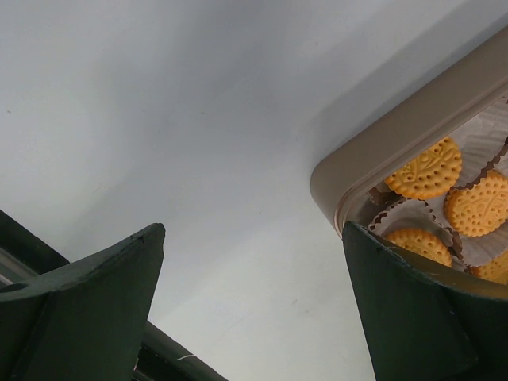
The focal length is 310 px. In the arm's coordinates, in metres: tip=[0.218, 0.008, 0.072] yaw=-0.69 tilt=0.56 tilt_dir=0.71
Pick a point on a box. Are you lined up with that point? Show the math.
Box: pixel (397, 131)
Spot straight below the gripper: (243, 187)
Offset right in the picture: about 0.086 m
Offset up in the picture: about 0.040 m
Picture right, in the arm's axes = (cos(yaw), sin(yaw)) = (cos(-0.69), sin(-0.69)) = (0.771, -0.637)
Picture up, in the arm's axes = (-sin(yaw), cos(yaw)) = (0.637, 0.771)
Move = offset right * picture right + offset up * picture up = 0.086 * (0.771, -0.637) + 0.040 * (0.637, 0.771) = (0.092, -0.024) m
Goal = tip + move = (0.218, 0.008) + (0.092, -0.024) = (0.310, -0.016) m
Length of the move = sqrt(0.092^2 + (-0.024)^2) = 0.095 m
Lined up (within 0.02 m)? 0.095 >= 0.02, so no
